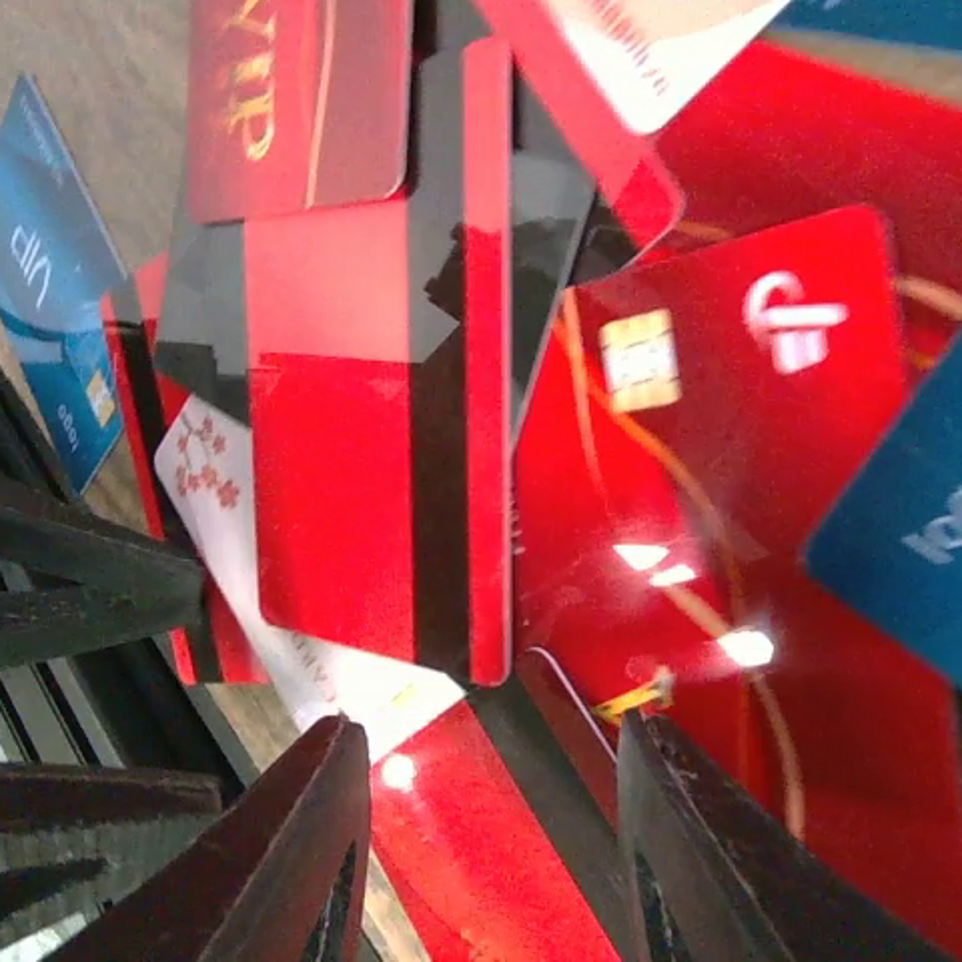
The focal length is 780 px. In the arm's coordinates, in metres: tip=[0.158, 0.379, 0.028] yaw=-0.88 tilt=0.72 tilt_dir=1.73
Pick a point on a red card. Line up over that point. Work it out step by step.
Red card: pixel (299, 85)
Going straight down, the gripper lands at: (554, 727)
Gap right in the picture ≈ -0.045 m
Gap up in the picture ≈ 0.093 m
Picture right, in the arm's axes = (cos(yaw), sin(yaw)) = (cos(-0.88), sin(-0.88)) = (0.637, -0.771)
Picture up, in the arm's axes = (-sin(yaw), cos(yaw)) = (0.771, 0.637)
Move = gap right · picture right + gap up · picture up = -0.045 · (0.637, -0.771) + 0.093 · (0.771, 0.637) = (0.043, 0.094) m
New position = tip + move = (0.158, 0.379) + (0.043, 0.094) = (0.201, 0.473) m
Distance to move = √(0.043² + 0.094²) = 0.103 m
Lined up before the move (within 0.02 m)? 0.103 ≥ 0.02, so no
